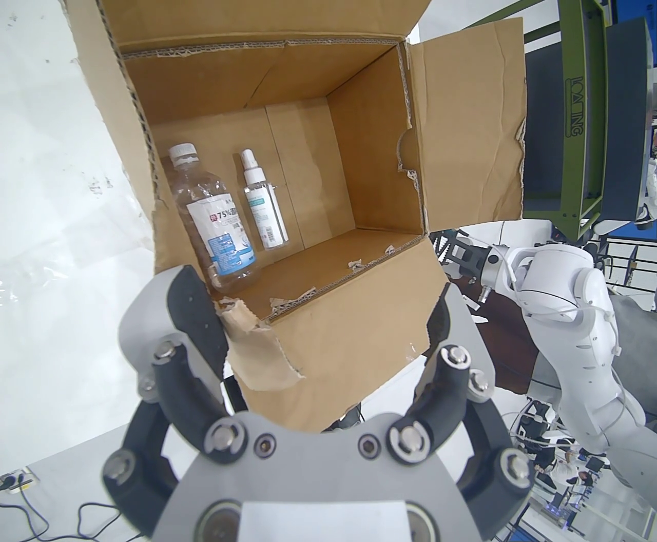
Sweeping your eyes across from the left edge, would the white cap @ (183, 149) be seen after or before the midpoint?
Before.
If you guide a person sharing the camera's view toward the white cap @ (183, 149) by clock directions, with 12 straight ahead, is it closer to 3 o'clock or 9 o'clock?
9 o'clock.
